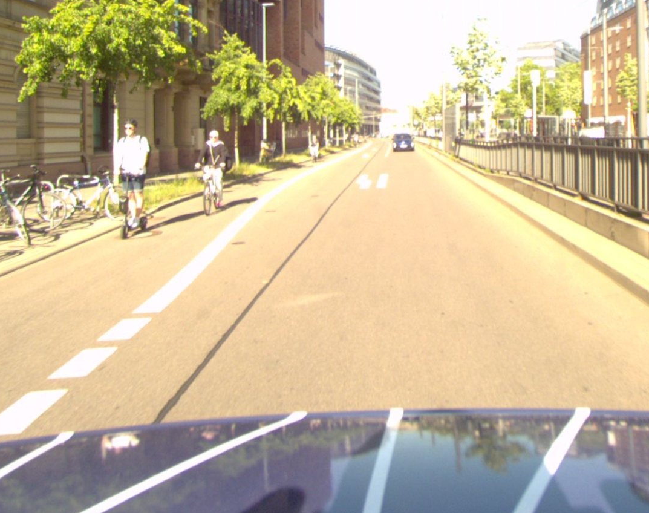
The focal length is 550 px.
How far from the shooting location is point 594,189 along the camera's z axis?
7299 mm

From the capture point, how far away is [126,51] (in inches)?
541

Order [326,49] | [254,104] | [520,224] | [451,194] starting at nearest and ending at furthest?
[520,224] → [451,194] → [254,104] → [326,49]

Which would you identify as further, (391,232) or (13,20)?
(13,20)

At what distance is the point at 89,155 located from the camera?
18647 millimetres

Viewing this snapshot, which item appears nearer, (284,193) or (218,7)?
(284,193)

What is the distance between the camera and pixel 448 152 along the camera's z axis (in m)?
31.7

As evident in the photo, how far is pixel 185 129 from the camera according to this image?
25.8 meters

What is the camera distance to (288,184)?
65.3 feet

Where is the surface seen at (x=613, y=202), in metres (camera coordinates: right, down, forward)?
(3.72, -0.64, 6.66)

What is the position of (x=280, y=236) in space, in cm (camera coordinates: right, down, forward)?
(-68, -37, 979)

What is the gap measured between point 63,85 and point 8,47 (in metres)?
1.59

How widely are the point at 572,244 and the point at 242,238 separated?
213 inches

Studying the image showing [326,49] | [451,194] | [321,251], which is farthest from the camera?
[326,49]

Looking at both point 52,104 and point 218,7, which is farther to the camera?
point 218,7

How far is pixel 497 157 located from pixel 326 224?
22.0 feet

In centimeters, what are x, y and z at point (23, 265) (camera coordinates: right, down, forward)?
(-413, 4, 859)

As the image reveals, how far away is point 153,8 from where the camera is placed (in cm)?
1337

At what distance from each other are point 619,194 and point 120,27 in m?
12.1

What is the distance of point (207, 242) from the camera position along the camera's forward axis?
966cm

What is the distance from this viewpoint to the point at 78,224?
1068cm

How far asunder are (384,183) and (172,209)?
6.89m

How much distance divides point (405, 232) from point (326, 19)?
66282mm
